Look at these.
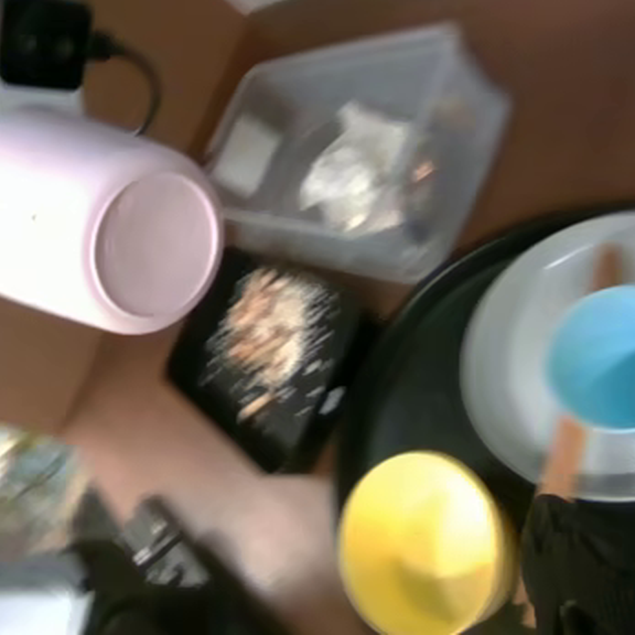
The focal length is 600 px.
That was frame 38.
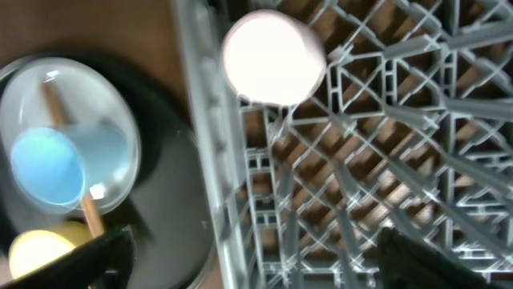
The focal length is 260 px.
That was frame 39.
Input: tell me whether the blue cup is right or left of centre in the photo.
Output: left
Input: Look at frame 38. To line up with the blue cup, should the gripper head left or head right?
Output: right
